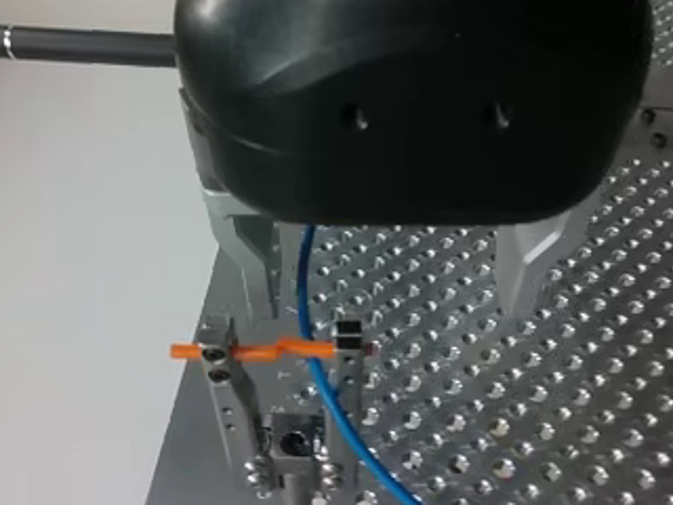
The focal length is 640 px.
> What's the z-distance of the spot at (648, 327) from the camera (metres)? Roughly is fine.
It's roughly 0.33 m from the lens.
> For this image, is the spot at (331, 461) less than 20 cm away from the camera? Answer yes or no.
yes
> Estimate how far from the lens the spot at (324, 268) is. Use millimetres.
Its depth is about 362 mm.
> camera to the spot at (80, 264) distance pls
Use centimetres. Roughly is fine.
Roughly 41 cm from the viewpoint.
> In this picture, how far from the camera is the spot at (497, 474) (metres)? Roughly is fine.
That's 0.28 m.
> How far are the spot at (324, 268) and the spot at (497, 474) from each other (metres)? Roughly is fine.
Roughly 0.14 m in a straight line.
